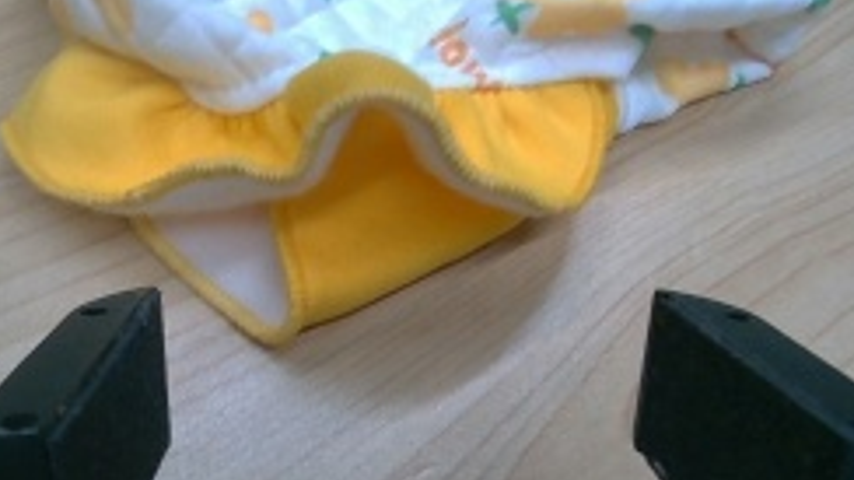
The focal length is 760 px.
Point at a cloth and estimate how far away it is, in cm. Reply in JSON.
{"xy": [365, 57], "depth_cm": 11.8}
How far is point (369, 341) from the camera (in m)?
0.14
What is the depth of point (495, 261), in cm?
14.8
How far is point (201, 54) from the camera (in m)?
0.14
